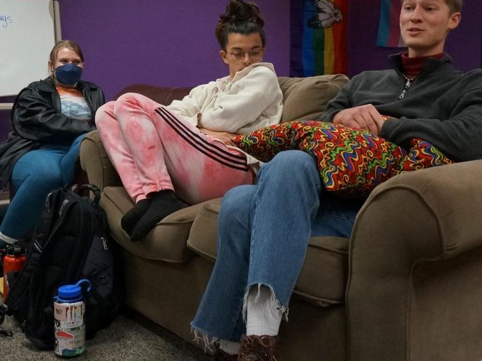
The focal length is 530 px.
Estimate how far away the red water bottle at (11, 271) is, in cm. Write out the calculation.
Edges: (24, 247), (2, 295)
Real size ≈ 17.5 cm
Size in the image = √((24 - 2)² + (295 - 247)²) = 53 px
Depth = focal length × real size / size in the image = 530 × 17.5 / 53 = 175.0 cm
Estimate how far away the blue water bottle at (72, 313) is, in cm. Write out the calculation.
Edges: (72, 284), (67, 358)
Real size ≈ 20.2 cm
Size in the image = √((72 - 67)² + (358 - 284)²) = 74 px
Depth = focal length × real size / size in the image = 530 × 20.2 / 74 = 144.7 cm
